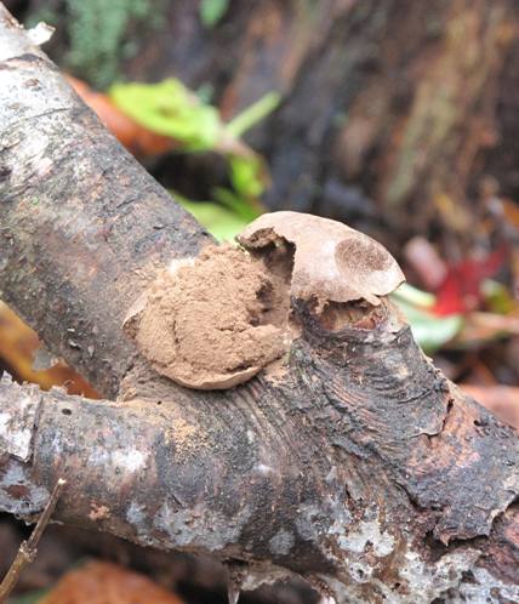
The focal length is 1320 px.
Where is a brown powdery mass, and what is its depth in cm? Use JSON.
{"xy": [211, 320], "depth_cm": 30.6}
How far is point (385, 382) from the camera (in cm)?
31.2
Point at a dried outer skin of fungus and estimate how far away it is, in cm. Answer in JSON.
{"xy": [328, 257], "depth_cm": 30.2}
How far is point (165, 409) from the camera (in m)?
0.306
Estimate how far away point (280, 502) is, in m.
0.308
